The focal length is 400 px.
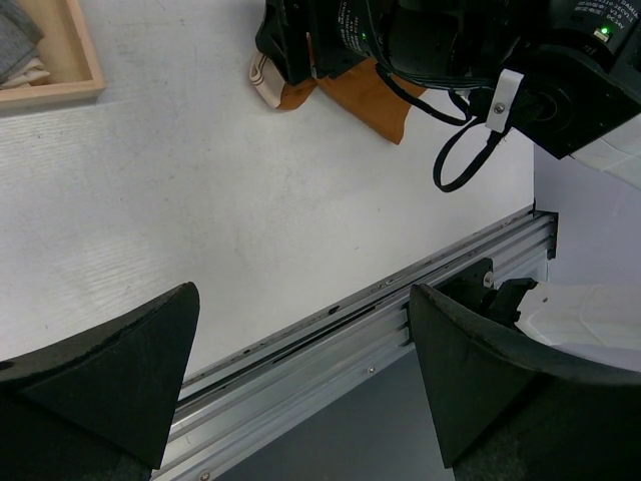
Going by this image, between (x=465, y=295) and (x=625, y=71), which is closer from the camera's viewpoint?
(x=625, y=71)

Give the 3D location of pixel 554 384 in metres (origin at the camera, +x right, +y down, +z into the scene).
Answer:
(0.036, 0.021, 0.059)

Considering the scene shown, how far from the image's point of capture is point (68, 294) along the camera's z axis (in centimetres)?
31.8

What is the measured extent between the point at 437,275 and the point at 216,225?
35.1 centimetres

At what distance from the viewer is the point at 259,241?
0.409 m

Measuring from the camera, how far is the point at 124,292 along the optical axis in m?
0.342

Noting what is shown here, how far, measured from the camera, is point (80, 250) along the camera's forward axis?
0.317 m

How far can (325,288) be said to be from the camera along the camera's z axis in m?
0.469

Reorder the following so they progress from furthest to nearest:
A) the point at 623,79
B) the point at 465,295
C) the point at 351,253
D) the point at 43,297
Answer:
the point at 465,295
the point at 351,253
the point at 43,297
the point at 623,79

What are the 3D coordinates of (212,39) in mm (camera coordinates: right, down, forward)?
(-94, -183, 348)

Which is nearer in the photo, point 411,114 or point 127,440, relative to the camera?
point 127,440

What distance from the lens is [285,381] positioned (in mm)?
461

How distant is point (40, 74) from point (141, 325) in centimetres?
25.2

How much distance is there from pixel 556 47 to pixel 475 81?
4.1 centimetres

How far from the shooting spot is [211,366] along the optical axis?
0.403 metres

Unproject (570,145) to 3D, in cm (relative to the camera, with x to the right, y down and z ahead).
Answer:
(14.2, -5.6, 21.9)

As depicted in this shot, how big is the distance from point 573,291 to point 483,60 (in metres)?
0.321

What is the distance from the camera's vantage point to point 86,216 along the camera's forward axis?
0.316 metres

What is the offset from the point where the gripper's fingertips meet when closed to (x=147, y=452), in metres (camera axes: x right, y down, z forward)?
(-0.041, 0.039, -0.045)

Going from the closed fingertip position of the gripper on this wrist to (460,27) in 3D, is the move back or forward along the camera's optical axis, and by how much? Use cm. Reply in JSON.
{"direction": "forward", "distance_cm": 6.5}

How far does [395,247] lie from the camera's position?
0.525 m

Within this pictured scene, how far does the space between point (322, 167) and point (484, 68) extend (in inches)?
9.29

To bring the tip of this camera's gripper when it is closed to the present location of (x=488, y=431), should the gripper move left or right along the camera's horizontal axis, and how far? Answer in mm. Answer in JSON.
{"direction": "right", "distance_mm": 41}

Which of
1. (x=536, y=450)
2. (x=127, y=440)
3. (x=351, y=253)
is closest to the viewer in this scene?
(x=536, y=450)

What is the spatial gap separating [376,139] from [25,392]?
45.5 cm

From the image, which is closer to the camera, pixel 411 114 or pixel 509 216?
pixel 411 114

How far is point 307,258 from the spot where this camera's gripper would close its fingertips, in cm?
29.9
